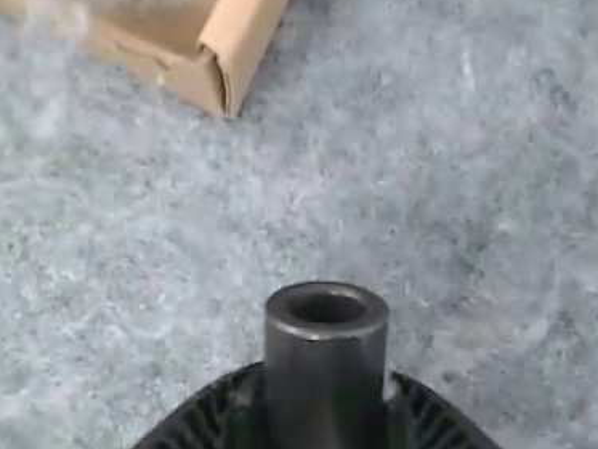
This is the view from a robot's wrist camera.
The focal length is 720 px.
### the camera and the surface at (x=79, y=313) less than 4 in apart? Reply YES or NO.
NO

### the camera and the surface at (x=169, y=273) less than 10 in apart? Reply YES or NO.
YES

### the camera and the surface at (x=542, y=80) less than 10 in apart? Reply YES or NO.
YES

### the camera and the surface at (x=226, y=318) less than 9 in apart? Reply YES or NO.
YES

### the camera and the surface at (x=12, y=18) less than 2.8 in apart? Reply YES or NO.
NO

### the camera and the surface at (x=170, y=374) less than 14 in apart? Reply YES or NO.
YES

